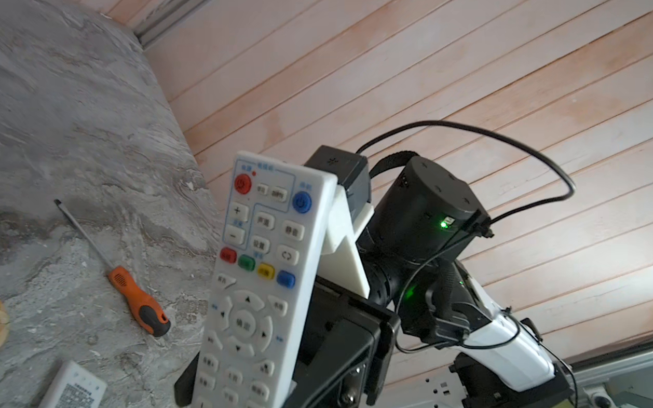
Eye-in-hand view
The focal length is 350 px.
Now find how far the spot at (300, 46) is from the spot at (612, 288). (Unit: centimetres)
roughly 80.4 cm
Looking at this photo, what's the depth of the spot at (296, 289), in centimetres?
14.5 cm, roughly.
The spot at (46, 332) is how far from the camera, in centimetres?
Roughly 32.0 cm from the viewpoint.
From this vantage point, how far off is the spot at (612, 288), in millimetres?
Around 758 mm.
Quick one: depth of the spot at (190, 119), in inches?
Its depth is about 32.0 in.
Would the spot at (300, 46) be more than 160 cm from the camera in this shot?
no
